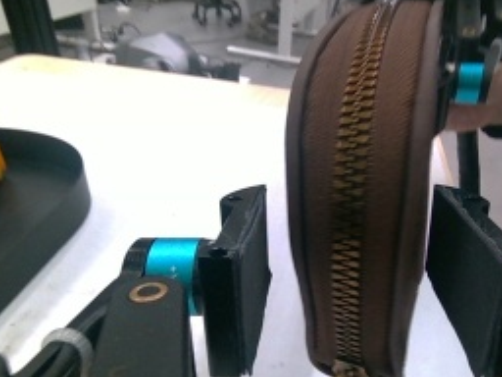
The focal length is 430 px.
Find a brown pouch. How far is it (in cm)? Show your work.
Location: (361, 128)
Edge pixels: (289, 220), (426, 225)
Apparent size = sqrt((426 - 289)**2 + (225 - 220)**2) = 137 px
Real size ~ 2.8 cm
Distance from the camera = focal length * real size / apparent size = 430 * 2.8 / 137 = 8.8 cm
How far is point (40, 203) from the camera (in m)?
0.312
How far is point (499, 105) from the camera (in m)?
0.306
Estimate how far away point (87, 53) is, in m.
2.172
